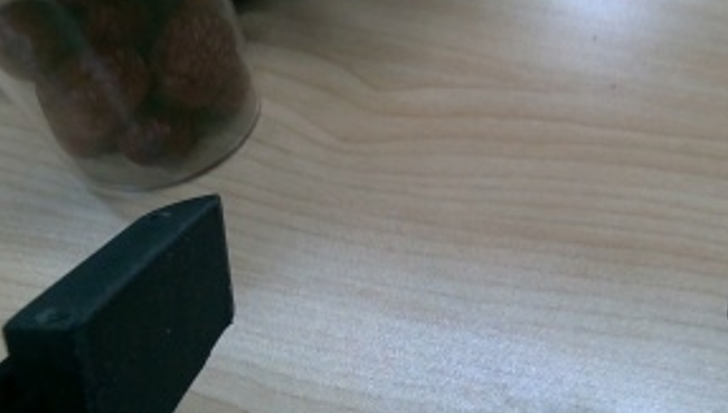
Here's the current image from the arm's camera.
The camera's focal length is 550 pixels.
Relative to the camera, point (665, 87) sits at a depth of 0.182 meters.
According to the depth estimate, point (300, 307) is 0.146 meters from the camera.
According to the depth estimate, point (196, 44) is 0.150 meters from the camera.
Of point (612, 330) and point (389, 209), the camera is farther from point (389, 209).
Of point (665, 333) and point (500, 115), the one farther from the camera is point (500, 115).
